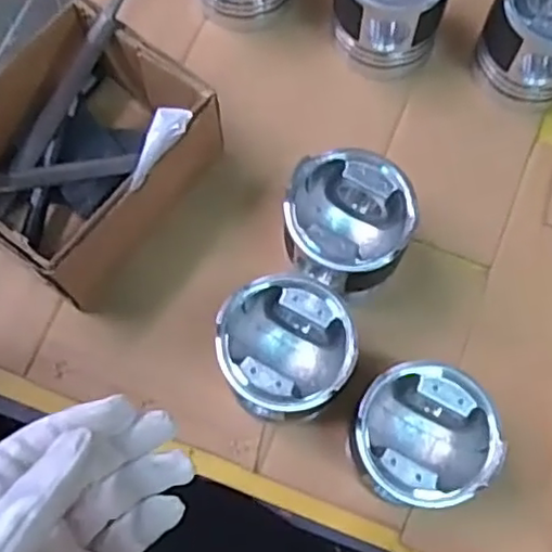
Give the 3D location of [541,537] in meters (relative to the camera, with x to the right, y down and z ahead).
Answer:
(0.209, 0.206, 0.532)

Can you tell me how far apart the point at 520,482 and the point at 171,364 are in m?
0.301

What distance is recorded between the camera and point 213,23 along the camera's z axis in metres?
0.678

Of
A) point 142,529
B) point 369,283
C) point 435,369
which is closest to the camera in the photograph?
point 142,529

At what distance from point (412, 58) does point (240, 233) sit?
0.240 metres

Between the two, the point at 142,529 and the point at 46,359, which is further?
the point at 46,359

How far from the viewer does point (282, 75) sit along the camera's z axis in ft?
2.123

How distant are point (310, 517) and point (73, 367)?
0.758 feet

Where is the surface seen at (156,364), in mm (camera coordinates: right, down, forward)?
(-101, 76, 586)

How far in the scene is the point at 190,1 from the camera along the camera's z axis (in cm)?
71.1

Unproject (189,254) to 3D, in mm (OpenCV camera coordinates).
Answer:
(-74, -18, 598)

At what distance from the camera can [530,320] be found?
59.0 centimetres

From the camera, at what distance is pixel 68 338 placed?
1.910 feet

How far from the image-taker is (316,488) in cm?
55.3

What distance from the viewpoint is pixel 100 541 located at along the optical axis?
12.02 inches

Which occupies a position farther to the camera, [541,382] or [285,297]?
[541,382]

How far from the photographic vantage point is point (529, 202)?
2.043ft

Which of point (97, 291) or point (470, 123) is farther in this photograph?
point (470, 123)

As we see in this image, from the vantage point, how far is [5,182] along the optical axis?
540mm

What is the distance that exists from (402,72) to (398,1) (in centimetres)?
8.9

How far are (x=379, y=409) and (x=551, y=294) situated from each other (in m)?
0.200

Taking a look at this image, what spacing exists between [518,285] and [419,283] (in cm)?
8.6

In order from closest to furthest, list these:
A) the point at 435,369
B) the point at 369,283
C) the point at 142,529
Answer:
the point at 142,529 < the point at 435,369 < the point at 369,283
